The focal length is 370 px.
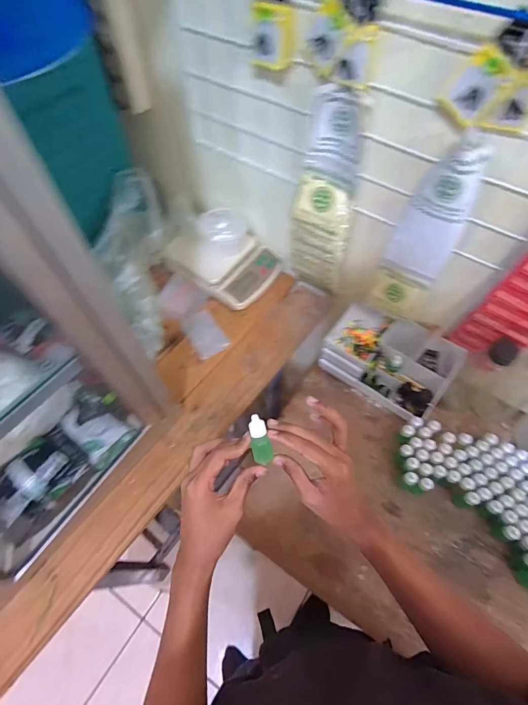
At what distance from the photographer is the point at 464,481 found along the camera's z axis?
0.63m

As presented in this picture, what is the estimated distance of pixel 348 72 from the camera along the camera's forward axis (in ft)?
1.46

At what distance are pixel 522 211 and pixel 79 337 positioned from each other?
21.10 inches

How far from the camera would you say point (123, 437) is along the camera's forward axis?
55.2 centimetres

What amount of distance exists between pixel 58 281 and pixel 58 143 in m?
0.48

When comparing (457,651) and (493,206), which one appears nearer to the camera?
(457,651)

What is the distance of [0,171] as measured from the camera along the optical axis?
236 millimetres

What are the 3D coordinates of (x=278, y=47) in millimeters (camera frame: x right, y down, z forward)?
(18, -380, 461)

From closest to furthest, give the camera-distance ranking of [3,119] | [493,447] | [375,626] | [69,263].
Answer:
[3,119]
[69,263]
[375,626]
[493,447]

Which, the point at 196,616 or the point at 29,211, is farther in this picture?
the point at 196,616

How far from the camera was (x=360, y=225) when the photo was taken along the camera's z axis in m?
0.63

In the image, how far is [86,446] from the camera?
54.2 centimetres

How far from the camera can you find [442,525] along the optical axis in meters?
0.63

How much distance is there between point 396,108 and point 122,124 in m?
0.47

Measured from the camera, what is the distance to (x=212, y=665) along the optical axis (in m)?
1.08

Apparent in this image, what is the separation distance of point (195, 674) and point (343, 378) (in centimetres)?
51.8

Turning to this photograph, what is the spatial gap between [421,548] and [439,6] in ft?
2.38

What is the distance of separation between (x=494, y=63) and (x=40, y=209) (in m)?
0.45

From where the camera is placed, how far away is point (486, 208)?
0.49 m

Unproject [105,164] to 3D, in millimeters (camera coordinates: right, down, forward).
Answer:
(-302, -357, 703)

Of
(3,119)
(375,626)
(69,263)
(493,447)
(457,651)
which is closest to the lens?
(3,119)

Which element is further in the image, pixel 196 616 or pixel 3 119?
pixel 196 616

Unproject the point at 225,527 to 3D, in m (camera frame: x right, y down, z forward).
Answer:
(-0.040, 0.184, 0.389)
